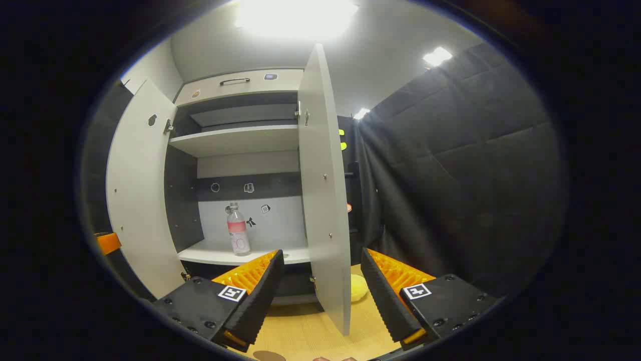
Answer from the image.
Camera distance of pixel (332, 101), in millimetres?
about 184 millimetres
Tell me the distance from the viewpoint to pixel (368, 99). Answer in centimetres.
about 152.5 centimetres
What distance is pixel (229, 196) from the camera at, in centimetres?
about 57.8 centimetres
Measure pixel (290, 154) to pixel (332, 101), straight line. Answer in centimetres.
about 48.6 centimetres
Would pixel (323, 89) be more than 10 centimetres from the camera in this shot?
yes
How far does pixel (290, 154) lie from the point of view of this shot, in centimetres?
about 64.7 centimetres
